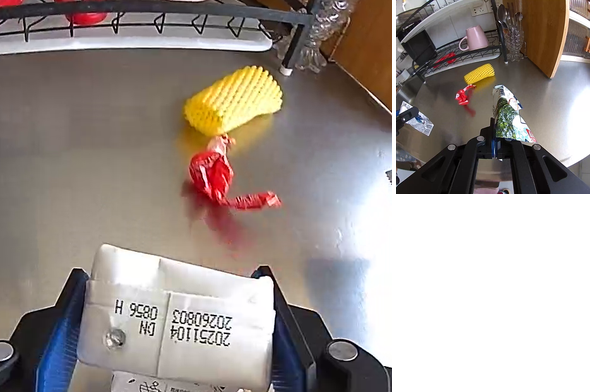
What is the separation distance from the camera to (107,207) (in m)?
0.248

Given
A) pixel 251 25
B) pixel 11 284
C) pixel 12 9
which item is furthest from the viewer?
pixel 251 25

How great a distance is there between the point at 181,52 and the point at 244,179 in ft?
0.531

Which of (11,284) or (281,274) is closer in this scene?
(11,284)

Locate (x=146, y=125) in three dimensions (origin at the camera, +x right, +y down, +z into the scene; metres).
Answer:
(-0.038, -0.055, 0.300)

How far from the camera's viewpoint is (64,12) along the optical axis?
25.2 cm

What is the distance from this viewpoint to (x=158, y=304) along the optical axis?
8.9 centimetres

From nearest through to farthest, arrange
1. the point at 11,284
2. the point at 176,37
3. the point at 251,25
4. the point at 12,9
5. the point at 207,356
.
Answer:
the point at 207,356, the point at 11,284, the point at 12,9, the point at 176,37, the point at 251,25

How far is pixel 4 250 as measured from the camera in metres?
0.213

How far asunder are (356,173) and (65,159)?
24.4 cm

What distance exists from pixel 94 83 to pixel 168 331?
0.898ft

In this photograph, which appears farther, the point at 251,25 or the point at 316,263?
the point at 251,25

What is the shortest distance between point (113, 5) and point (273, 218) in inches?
7.75

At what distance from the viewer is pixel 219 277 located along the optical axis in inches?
3.71

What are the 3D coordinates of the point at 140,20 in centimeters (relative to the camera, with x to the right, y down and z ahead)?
(-4.8, -15.7, 32.1)

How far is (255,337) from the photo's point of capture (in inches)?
3.48

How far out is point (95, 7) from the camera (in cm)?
25.9

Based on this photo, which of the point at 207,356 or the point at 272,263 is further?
the point at 272,263

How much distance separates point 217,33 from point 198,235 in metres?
0.204

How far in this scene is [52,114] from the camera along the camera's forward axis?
0.933 ft

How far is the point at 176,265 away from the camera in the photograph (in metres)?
0.095

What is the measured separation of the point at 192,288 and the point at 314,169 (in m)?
0.249

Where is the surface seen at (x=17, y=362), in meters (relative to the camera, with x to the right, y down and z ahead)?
(-0.037, 0.036, 0.071)
